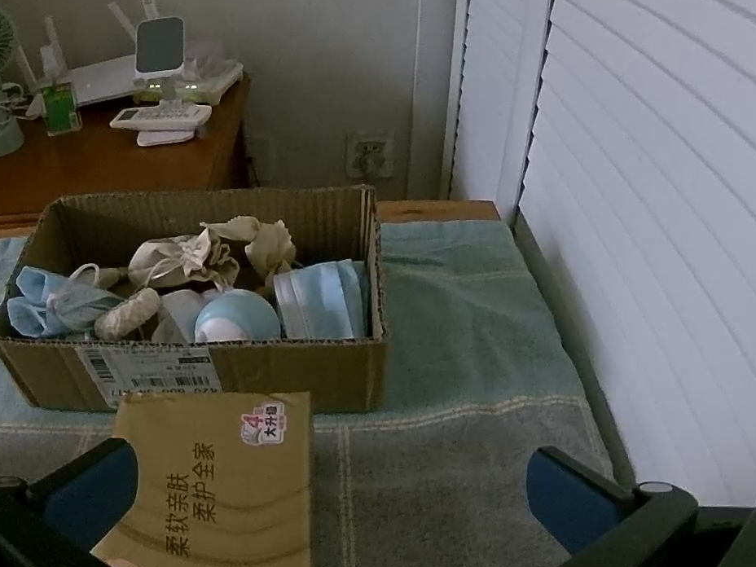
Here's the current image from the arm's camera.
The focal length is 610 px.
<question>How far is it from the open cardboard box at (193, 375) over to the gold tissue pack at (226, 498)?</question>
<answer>approximately 0.097 metres</answer>
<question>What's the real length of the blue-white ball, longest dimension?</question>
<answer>approximately 0.044 metres</answer>
